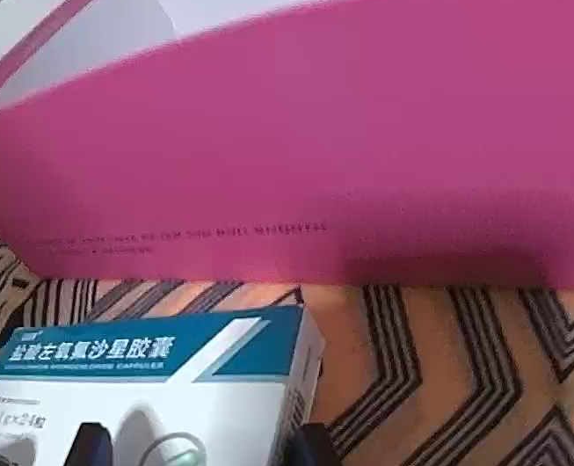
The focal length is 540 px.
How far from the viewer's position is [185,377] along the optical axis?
0.14m

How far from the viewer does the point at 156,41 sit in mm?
394

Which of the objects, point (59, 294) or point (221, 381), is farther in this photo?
point (59, 294)

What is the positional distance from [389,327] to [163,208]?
0.09m

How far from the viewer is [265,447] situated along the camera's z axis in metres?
0.11

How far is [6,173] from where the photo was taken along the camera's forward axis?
210 millimetres

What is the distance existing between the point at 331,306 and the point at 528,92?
4.17 inches

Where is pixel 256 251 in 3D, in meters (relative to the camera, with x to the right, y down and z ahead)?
(-0.011, 0.007, 0.200)

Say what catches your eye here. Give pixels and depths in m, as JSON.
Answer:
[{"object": "pink box", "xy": [307, 127], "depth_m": 0.148}, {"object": "medicine box", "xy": [149, 427], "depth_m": 0.127}]

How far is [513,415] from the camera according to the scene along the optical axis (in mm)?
137

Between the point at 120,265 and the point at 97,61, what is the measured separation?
173 millimetres

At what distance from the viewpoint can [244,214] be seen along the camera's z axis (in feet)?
0.61

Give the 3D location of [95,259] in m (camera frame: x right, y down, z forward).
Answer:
(-0.090, 0.012, 0.246)

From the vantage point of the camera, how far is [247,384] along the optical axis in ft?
0.42

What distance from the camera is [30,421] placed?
141 millimetres

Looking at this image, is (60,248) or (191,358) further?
(60,248)

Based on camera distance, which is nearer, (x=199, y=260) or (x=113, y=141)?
(x=113, y=141)

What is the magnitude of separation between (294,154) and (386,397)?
7.7 centimetres
